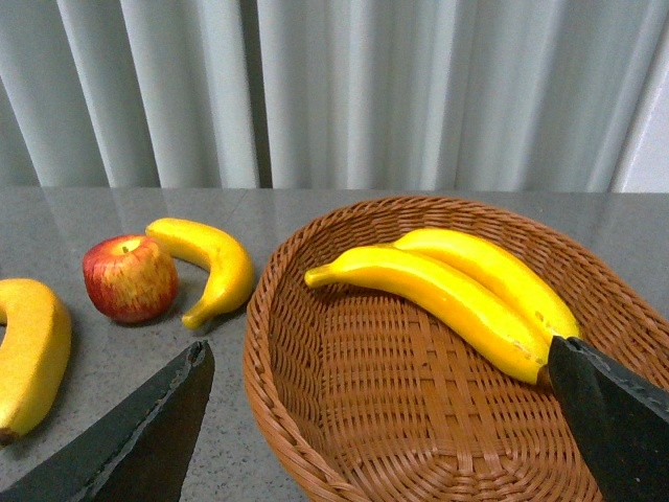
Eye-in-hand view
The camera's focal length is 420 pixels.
(1) Which way must the wicker basket at (377, 407) move to reach the yellow banana at (486, 261), left or right?
A. left
B. right
Solution: B.
(2) Can you tell me whether the gripper should move up or down in the image to get closer to the wicker basket at (377, 407)?
A. down
B. up
Solution: A.
(3) The wicker basket at (377, 407) remains still. In the picture, must the yellow banana at (486, 261) travel down or up to get to it?
A. down
B. up
Solution: A.
